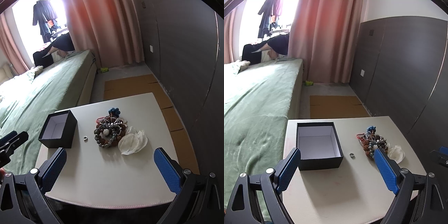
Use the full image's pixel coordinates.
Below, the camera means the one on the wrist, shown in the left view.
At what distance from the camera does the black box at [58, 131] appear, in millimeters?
360 millimeters.
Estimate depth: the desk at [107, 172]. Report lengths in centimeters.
23.0 centimeters.
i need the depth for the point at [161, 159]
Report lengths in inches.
3.2 inches.
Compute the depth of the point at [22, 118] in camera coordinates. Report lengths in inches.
20.6 inches.
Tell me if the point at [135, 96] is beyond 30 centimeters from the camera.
Yes.
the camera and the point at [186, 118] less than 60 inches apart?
Yes.
